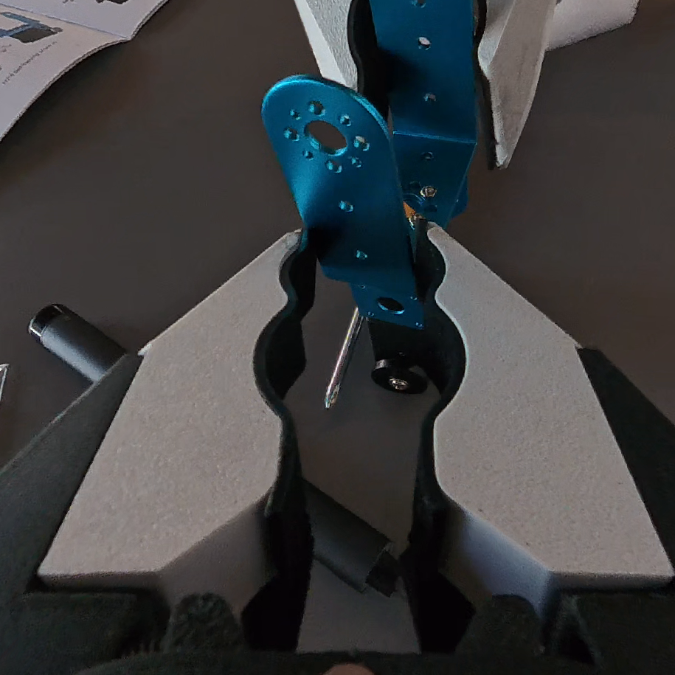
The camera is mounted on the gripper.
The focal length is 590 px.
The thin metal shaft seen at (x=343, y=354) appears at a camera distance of 208 millimetres.
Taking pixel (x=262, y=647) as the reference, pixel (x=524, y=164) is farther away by 68 millimetres.
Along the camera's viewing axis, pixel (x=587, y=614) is 61 millimetres out.
